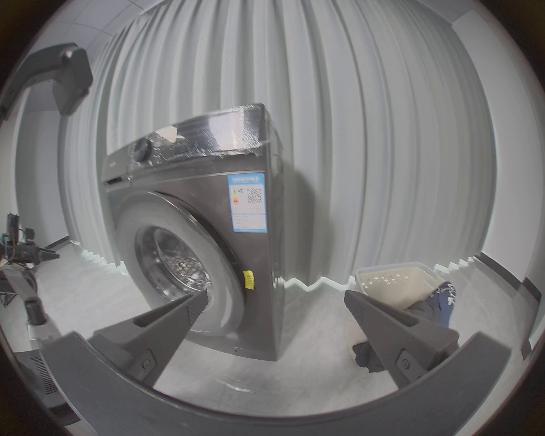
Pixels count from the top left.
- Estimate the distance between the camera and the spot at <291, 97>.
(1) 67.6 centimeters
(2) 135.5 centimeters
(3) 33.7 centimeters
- (1)
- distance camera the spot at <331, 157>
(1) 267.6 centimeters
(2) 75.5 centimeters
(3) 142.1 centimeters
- (2)
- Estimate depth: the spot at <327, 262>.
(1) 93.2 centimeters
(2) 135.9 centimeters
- (1)
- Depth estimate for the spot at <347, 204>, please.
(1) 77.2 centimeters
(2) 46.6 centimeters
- (1)
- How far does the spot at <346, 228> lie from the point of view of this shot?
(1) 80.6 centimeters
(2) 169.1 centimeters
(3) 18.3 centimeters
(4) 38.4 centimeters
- (1)
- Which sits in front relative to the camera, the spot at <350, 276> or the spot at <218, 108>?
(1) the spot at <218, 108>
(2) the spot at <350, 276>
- (1)
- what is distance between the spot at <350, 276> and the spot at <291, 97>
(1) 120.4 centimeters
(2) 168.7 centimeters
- (1)
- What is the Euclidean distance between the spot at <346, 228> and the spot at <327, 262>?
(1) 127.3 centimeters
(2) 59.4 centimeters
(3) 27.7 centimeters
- (3)
